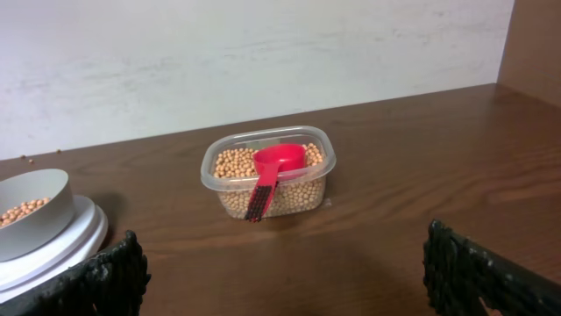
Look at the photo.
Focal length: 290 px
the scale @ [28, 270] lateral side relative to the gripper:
left
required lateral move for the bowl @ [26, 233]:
left
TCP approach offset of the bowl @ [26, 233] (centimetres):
15.0
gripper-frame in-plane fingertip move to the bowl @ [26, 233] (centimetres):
25.1 to the left, 11.6 down
